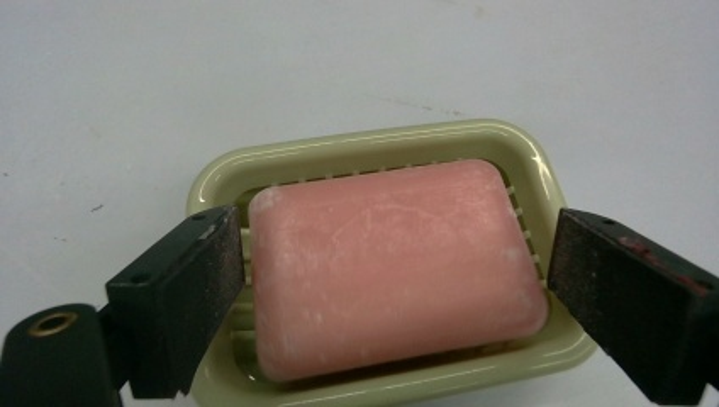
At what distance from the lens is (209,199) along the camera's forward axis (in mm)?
119

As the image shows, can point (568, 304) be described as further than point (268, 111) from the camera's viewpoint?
No

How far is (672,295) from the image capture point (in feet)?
0.20

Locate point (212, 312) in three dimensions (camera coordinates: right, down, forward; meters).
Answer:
(-0.031, 0.023, 0.077)

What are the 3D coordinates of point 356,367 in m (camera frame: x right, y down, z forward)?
(-0.001, 0.043, 0.096)

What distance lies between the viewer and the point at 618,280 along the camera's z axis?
0.07 meters

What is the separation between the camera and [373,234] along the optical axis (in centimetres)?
10.0

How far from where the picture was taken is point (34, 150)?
0.16 metres

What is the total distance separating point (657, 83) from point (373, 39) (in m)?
0.15

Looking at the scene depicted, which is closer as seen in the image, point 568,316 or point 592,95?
point 568,316

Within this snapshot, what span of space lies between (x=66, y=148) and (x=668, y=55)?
299 millimetres

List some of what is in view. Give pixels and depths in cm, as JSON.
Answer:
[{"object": "pink soap bar", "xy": [394, 262], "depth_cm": 9.8}]

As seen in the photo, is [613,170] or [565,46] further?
[565,46]

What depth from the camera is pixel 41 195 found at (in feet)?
0.49

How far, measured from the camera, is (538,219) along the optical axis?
0.12 meters

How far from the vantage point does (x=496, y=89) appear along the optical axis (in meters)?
0.18

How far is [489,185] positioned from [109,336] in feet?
0.32

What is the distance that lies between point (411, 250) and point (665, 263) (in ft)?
0.17
